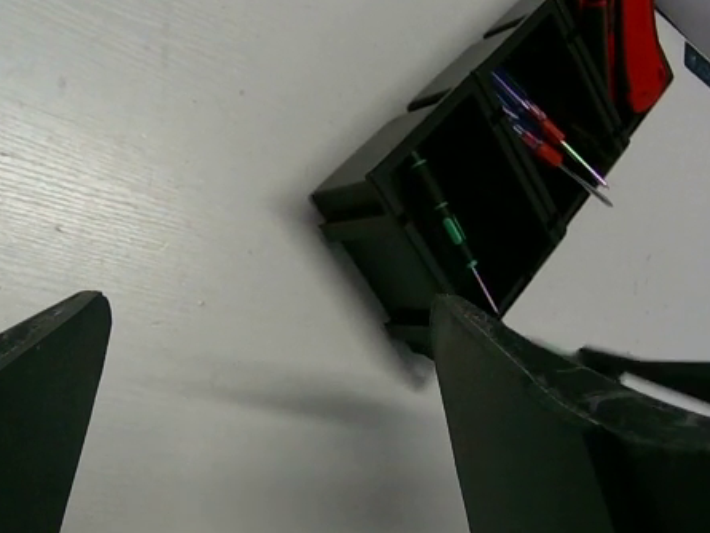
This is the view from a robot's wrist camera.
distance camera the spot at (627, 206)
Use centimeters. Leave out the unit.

68.0

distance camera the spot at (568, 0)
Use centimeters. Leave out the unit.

49.7

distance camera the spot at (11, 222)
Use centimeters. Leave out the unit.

30.7

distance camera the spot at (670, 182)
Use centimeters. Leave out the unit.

74.2

